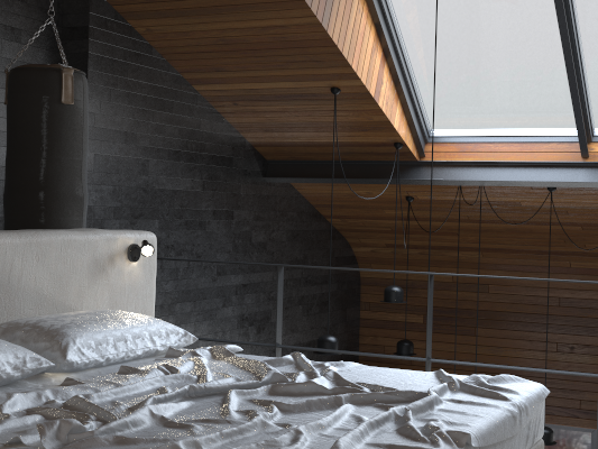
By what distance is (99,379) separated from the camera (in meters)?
3.40

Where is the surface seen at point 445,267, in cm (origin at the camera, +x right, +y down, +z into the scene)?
(149, 44, 1005)

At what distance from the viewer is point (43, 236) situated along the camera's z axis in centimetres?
407

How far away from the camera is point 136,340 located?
12.6 ft

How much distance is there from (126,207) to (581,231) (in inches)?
164

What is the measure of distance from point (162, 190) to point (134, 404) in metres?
4.29

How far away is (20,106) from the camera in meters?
5.20

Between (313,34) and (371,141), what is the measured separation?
5.22 feet

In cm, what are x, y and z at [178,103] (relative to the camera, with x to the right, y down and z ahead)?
(-88, -89, 734)

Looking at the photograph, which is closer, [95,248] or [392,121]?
[95,248]

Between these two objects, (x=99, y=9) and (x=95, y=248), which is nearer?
(x=95, y=248)

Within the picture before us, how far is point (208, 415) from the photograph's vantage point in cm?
285

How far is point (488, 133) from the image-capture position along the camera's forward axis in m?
7.83

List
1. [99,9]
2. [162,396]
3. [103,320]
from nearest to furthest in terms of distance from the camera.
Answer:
[162,396], [103,320], [99,9]

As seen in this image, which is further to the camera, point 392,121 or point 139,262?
point 392,121

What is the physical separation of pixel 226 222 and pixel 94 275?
365cm

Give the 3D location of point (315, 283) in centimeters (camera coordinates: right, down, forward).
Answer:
(16, 57, 956)

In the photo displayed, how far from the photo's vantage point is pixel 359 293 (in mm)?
10549

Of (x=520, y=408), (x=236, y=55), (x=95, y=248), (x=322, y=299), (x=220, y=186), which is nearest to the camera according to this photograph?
(x=520, y=408)

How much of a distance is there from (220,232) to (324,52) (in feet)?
6.44

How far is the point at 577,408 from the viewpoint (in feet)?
31.4

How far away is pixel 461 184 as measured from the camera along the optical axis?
783cm

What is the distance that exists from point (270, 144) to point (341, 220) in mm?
1701
